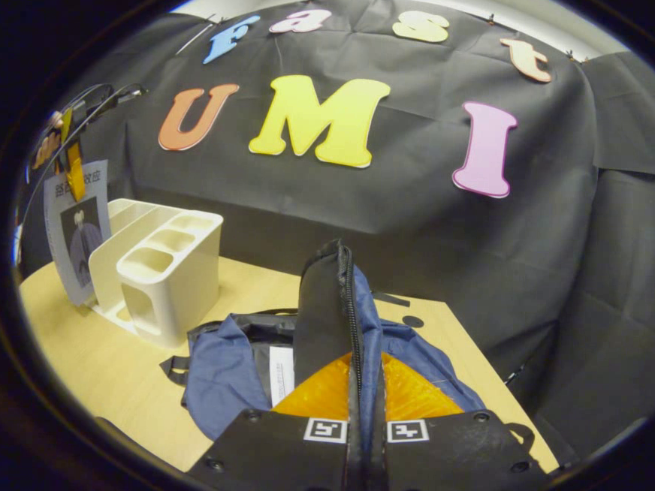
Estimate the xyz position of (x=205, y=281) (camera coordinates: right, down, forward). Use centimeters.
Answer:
(-23.6, 7.1, 42.6)

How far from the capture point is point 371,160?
584mm

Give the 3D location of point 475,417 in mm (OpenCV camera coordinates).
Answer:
(48, 65, 51)

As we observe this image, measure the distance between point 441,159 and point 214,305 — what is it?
65.1 cm

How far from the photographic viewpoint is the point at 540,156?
446mm

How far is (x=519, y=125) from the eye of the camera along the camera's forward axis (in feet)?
1.461

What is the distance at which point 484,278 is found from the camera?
1.908ft

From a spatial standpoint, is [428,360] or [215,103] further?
[215,103]

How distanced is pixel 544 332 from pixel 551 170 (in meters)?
0.579

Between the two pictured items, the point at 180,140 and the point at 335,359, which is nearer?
the point at 335,359

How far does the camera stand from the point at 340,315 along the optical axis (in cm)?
14.9

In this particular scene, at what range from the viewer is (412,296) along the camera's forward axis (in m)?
0.674

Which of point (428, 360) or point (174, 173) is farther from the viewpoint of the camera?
point (174, 173)

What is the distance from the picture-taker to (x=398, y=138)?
1.821ft

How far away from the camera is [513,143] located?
1.521 ft

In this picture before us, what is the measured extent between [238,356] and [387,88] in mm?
760

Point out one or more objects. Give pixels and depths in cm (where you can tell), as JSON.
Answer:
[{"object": "blue schoolbag", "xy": [226, 373], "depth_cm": 25.8}, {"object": "table", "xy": [98, 365]}]

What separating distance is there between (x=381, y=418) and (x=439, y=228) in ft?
1.946
